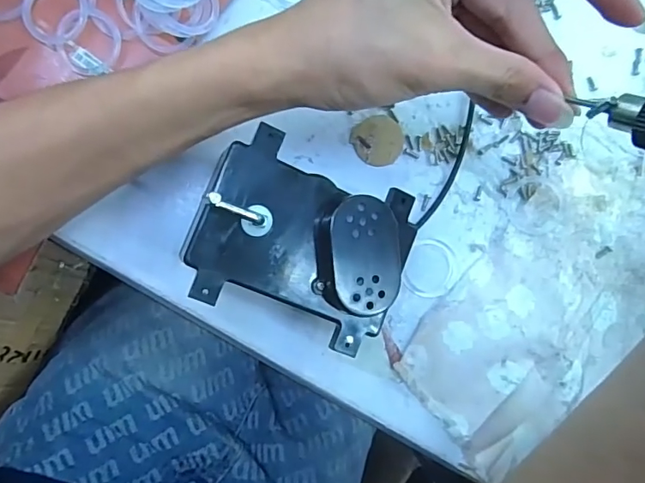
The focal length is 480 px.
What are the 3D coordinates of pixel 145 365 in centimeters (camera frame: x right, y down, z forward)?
(-15.6, 10.9, 42.1)

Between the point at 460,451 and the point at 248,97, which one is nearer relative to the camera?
the point at 248,97

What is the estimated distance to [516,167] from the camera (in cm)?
28.9

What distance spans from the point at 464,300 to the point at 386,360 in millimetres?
56

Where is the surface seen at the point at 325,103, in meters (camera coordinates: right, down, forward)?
(0.001, -0.058, 0.201)

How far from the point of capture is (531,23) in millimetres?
196

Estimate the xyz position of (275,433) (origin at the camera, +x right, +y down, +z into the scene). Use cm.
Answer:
(-4.3, 17.5, 43.7)

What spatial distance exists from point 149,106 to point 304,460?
1.149 feet

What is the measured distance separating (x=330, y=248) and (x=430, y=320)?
9.1 cm

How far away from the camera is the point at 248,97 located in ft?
0.64

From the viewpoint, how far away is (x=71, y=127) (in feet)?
0.62

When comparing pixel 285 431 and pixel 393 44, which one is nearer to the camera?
pixel 393 44

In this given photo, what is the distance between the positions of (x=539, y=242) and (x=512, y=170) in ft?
0.15

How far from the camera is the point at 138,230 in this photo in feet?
0.83

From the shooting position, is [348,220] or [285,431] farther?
[285,431]

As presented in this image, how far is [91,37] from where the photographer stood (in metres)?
0.25

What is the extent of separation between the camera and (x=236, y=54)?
0.19 m

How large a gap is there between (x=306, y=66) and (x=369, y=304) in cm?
10.6

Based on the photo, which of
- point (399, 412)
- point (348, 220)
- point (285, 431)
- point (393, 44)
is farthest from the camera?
point (285, 431)

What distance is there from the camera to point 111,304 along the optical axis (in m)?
0.46

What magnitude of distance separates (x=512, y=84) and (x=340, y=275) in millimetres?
105

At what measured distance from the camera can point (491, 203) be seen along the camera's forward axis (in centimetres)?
28.7

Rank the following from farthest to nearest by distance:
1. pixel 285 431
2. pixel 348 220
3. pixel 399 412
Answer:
1. pixel 285 431
2. pixel 399 412
3. pixel 348 220
